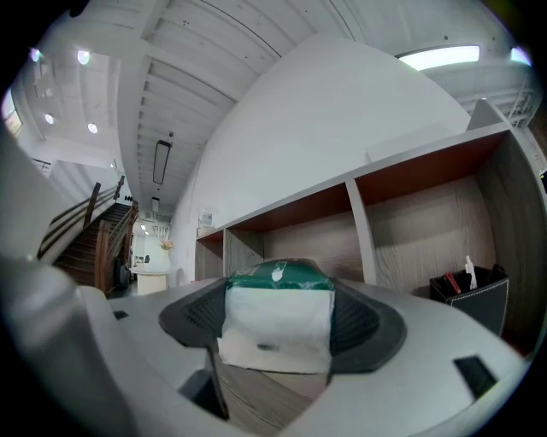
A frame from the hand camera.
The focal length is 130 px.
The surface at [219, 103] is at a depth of 120.7 centimetres.
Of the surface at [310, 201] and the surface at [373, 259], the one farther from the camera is the surface at [310, 201].
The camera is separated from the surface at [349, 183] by 13.6 centimetres.
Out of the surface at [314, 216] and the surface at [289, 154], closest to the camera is the surface at [314, 216].
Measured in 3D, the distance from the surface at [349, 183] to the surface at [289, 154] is 32.7 centimetres.
